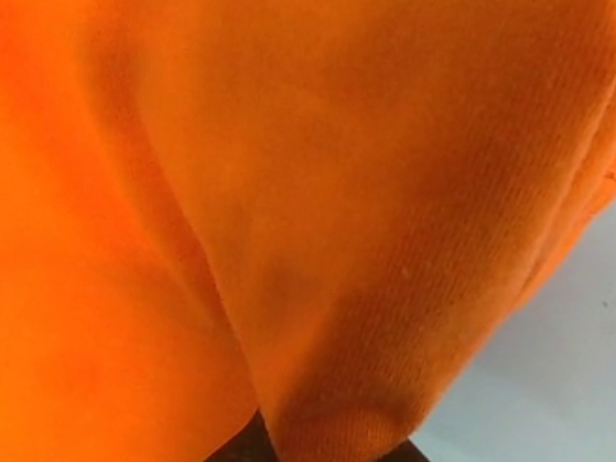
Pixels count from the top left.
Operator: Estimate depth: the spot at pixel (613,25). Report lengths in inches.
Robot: 3.7
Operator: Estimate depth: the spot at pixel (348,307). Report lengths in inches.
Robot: 4.0
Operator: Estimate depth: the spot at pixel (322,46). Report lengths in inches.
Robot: 5.2
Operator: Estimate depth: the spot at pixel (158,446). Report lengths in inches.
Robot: 8.6
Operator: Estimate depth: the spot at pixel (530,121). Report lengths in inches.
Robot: 3.8
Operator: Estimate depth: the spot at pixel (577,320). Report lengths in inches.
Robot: 10.6
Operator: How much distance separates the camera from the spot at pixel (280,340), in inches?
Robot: 4.5
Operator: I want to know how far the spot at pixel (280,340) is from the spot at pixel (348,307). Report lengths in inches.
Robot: 0.6
